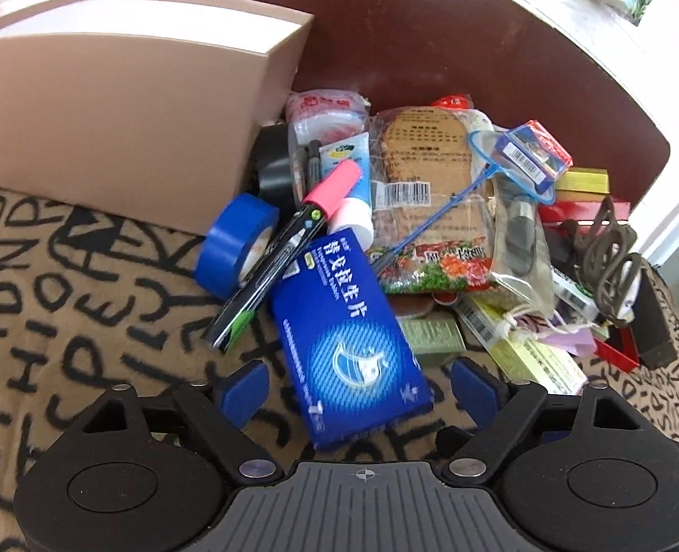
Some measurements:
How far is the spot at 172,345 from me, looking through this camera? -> 16.7 centimeters.
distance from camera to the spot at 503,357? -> 23.5 centimeters.
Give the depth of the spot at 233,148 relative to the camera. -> 17.5 centimeters.
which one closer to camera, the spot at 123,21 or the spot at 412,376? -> The spot at 412,376.
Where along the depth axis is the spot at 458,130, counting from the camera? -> 29.4 centimeters.
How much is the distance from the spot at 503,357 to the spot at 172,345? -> 21.7 centimeters.
